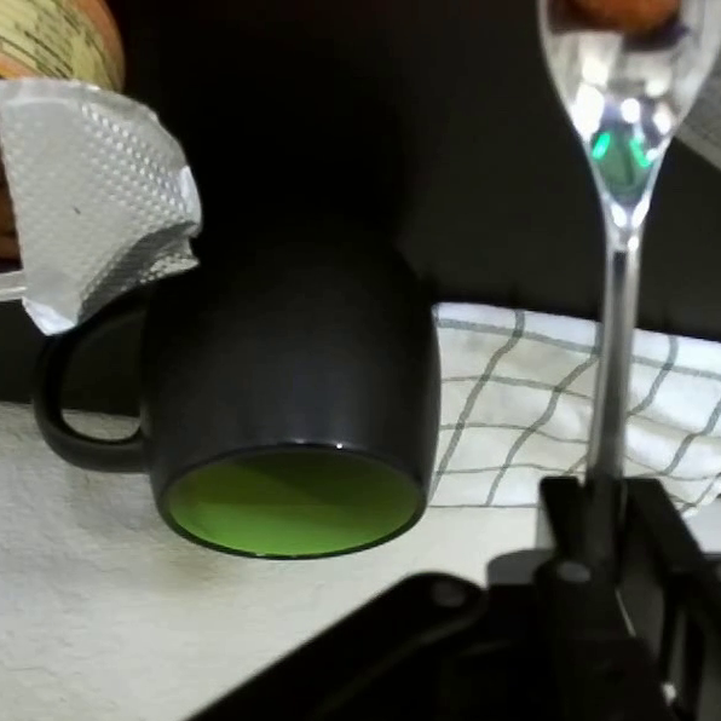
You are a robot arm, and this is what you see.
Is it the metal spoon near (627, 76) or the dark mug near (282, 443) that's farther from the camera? the dark mug
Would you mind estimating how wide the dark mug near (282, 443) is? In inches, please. 5.3 in
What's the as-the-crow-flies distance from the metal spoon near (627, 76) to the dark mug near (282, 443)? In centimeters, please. 14.5 cm
